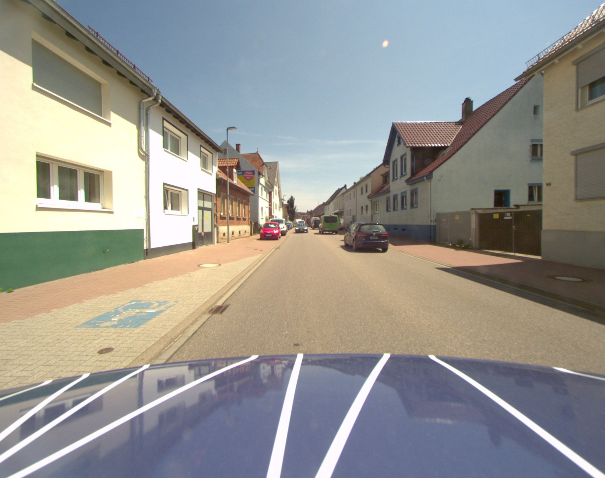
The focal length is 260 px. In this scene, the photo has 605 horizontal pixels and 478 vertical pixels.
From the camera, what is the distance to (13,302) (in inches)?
203

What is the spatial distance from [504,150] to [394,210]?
29.2 ft

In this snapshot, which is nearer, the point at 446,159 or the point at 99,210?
the point at 99,210

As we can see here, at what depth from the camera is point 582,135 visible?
7.51 meters

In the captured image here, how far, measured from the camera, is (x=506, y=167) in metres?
16.0

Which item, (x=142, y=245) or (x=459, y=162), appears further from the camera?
(x=459, y=162)

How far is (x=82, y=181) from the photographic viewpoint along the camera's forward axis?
7592 mm

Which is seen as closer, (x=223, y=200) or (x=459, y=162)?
(x=459, y=162)

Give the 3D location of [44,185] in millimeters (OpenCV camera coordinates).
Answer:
(-6771, -1402, 6592)

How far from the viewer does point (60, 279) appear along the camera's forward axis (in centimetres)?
644

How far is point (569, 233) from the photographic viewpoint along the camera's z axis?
26.4 ft

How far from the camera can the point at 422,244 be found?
1641cm

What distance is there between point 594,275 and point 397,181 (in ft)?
52.5

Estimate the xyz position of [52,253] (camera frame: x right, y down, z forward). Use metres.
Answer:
(-6.12, 0.34, 6.23)

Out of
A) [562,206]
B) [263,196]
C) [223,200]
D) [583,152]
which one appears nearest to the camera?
[583,152]

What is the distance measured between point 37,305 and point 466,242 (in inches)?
635

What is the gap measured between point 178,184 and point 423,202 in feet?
49.8

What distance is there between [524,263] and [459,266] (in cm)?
213

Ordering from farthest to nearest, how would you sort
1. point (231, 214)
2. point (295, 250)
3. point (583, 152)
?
point (231, 214) > point (295, 250) > point (583, 152)

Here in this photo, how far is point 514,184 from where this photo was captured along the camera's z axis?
634 inches

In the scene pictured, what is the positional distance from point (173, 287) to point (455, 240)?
46.7 feet

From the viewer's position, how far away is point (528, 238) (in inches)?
383

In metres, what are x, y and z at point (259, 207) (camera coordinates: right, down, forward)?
(-5.57, -4.05, 32.63)
